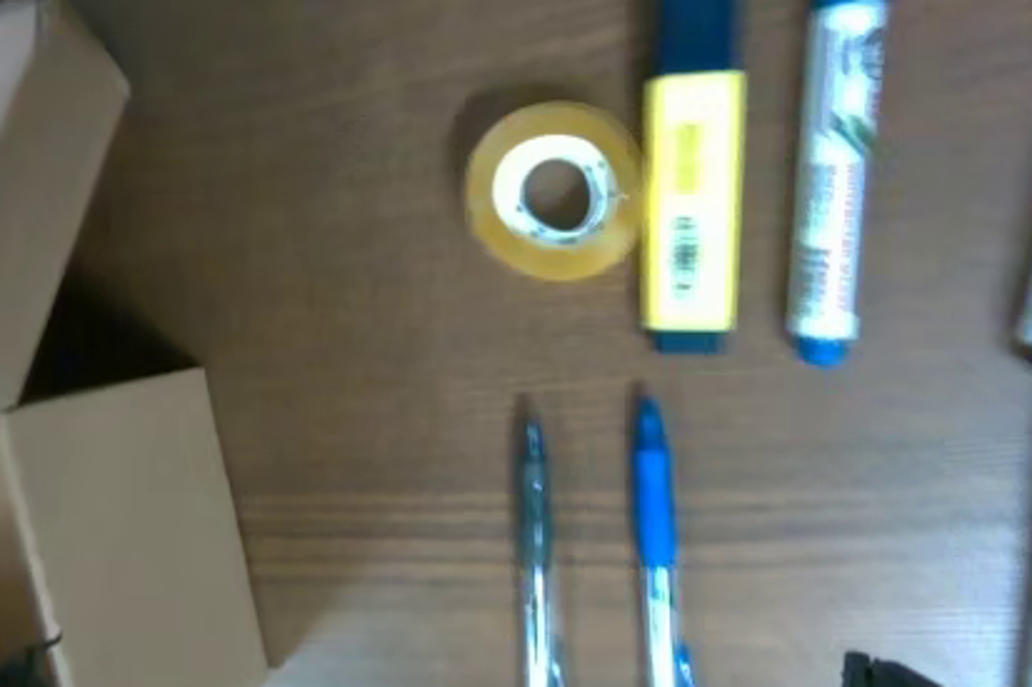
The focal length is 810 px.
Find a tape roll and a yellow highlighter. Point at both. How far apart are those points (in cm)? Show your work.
Tape roll: pixel (555, 131), depth ≈ 24.9 cm
Yellow highlighter: pixel (695, 88), depth ≈ 23.6 cm
Gap in the image plane ≈ 4.0 cm
Depth gap = 24.9 - 23.6 = 1.3 cm
Total distance = √(gap in the image plane² + depth gap²) = √(4.0² + 1.3²) = 4.2 cm
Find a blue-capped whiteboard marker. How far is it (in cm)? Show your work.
Pixel: (828, 233)
Opposite edges: (800, 156), (867, 162)
Apparent size = √((867 - 800)² + (162 - 156)²) = 67 px
Real size ≈ 1.8 cm
Distance = focal length · real size / apparent size = 810 · 1.8 / 67 = 21.8 cm
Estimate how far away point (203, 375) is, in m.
0.323
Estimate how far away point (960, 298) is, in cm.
24.2
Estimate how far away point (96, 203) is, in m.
0.324
